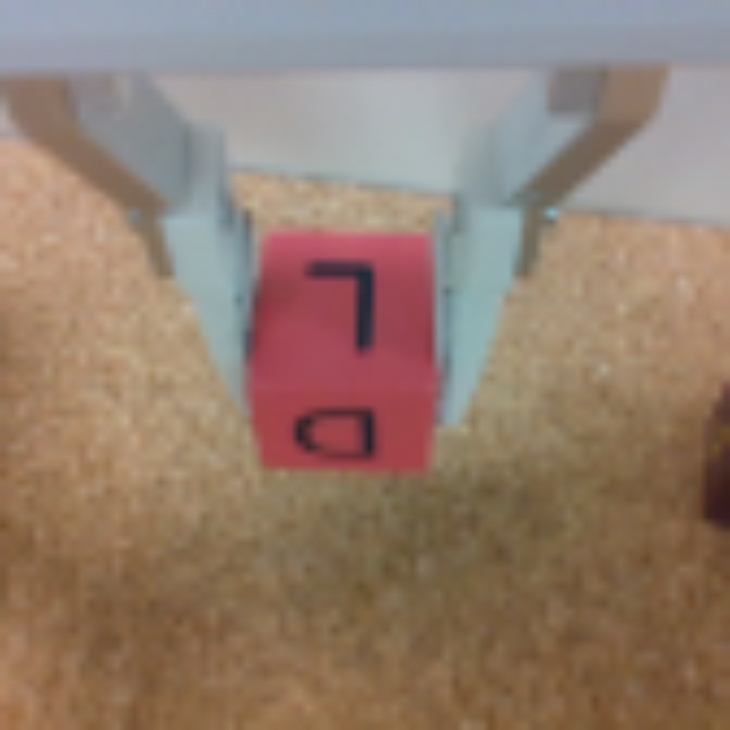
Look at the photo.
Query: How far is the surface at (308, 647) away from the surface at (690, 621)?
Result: 95 millimetres
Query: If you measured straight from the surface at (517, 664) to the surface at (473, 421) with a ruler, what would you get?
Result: 69 millimetres
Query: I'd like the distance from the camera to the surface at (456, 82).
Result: 295 millimetres
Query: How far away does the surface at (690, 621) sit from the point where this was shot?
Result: 229 millimetres
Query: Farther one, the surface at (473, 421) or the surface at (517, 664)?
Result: the surface at (473, 421)
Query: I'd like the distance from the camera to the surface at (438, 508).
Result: 250 millimetres
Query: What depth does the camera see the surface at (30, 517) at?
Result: 258 millimetres
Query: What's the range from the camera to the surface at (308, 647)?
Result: 232 millimetres
